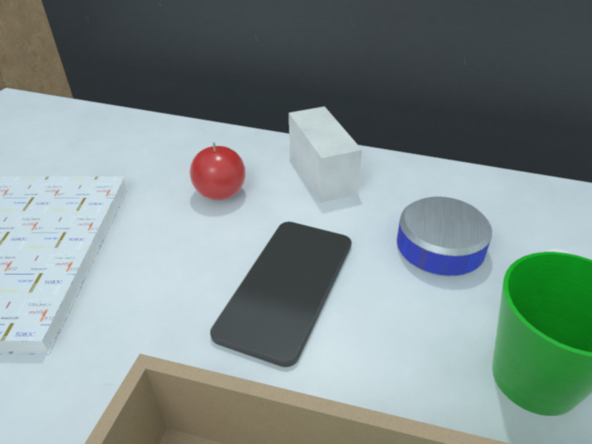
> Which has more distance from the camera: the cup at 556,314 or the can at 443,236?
the can
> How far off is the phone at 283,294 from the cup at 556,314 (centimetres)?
~21.7 cm
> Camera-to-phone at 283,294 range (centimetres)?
~43.3 cm
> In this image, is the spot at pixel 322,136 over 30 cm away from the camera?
yep
